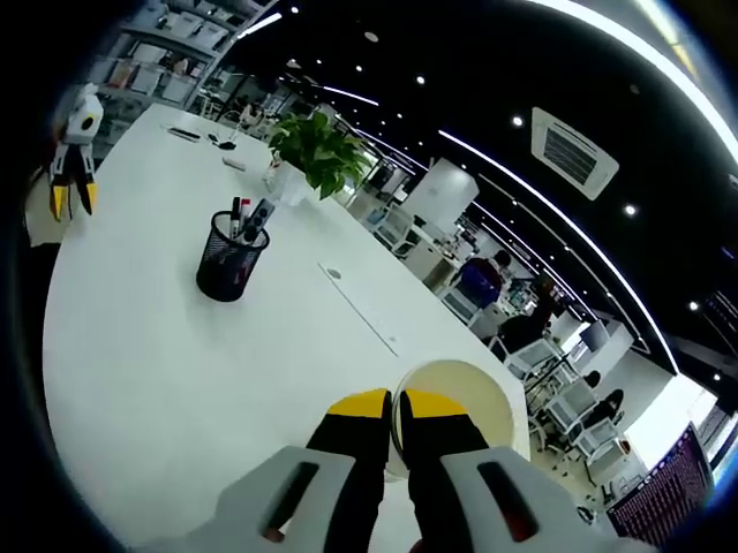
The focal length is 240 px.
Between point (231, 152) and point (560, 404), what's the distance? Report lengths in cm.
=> 369.0
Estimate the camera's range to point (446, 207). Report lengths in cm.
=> 494.1
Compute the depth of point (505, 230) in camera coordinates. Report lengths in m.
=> 5.114
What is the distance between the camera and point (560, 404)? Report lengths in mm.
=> 2100
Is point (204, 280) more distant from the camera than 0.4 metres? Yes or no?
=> No
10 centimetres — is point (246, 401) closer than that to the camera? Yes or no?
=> No
